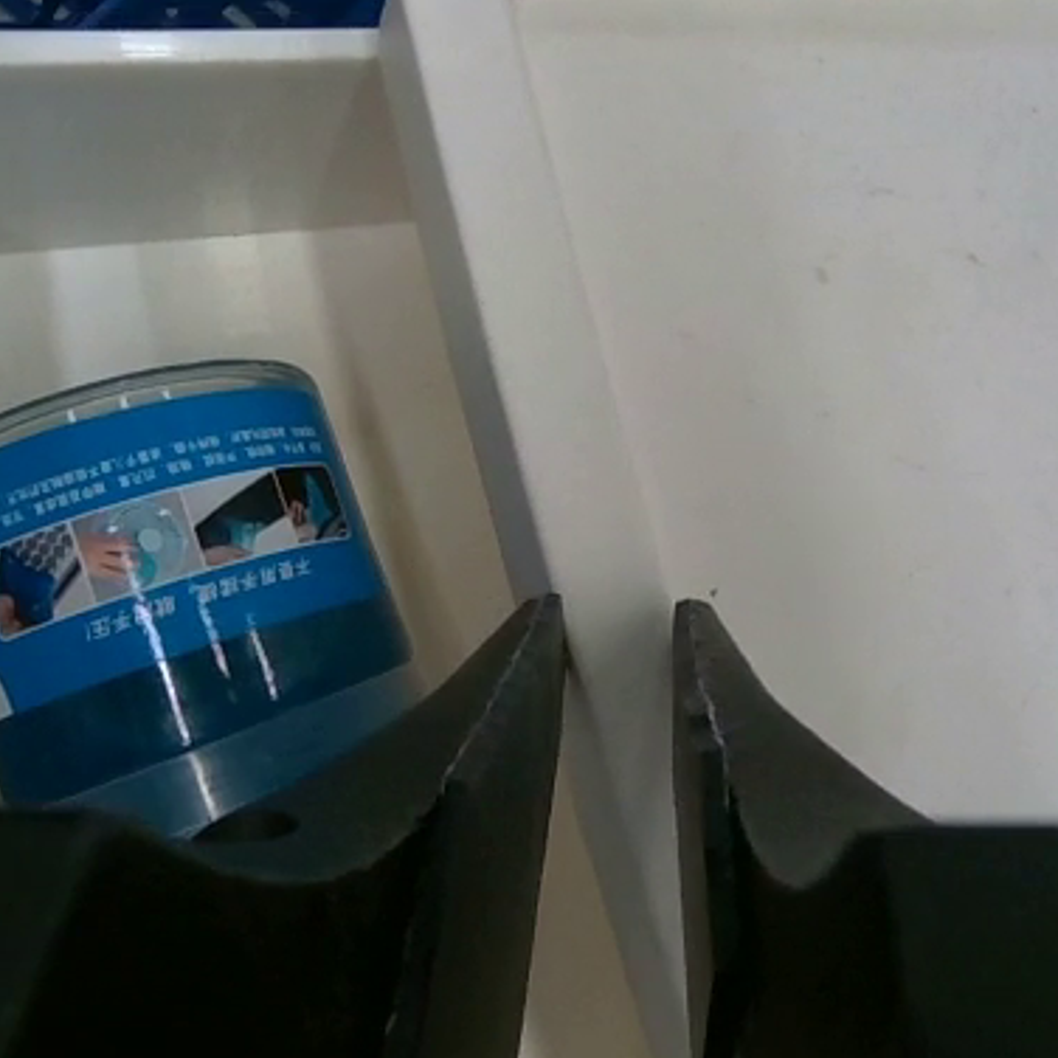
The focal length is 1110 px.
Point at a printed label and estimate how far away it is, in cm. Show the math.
Pixel: (94, 550)
Opposite edges: (102, 418), (179, 653)
Size in pixels = √((179 - 102)² + (653 - 418)²) = 247 px
Physical size ≈ 3.6 cm
Depth = focal length × physical size / size in pixels = 1110 × 3.6 / 247 = 16.2 cm
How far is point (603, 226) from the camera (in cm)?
17.0
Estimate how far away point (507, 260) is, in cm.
14.9
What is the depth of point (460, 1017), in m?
0.092
